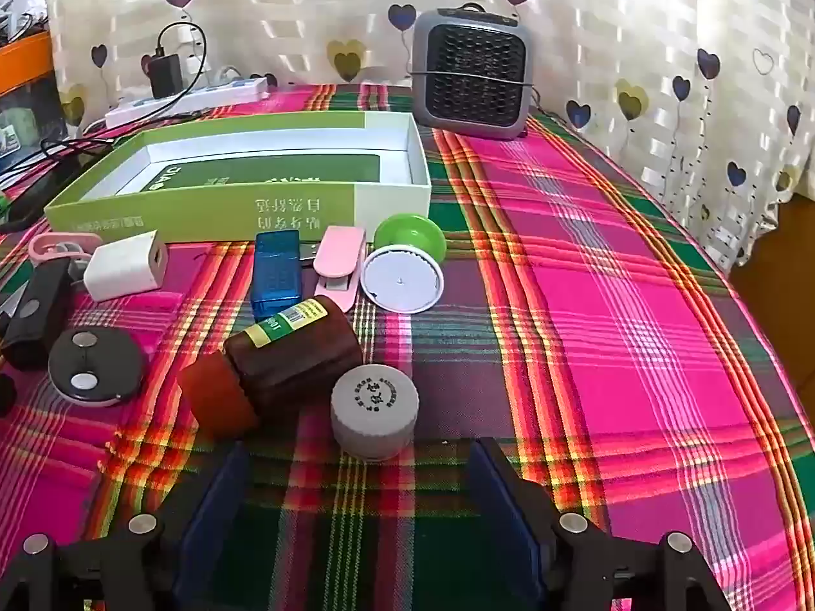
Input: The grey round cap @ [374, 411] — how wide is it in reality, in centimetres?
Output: I'd put it at 2.6 centimetres.
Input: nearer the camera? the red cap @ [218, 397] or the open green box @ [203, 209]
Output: The closer one is the red cap.
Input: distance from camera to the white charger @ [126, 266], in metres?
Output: It's about 0.168 metres away.
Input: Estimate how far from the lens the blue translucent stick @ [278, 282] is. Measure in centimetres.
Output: 16.1 centimetres or so.
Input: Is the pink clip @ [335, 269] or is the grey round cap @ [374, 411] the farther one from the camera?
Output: The pink clip is farther.
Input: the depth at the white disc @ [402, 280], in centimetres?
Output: It's roughly 15.6 centimetres from the lens.
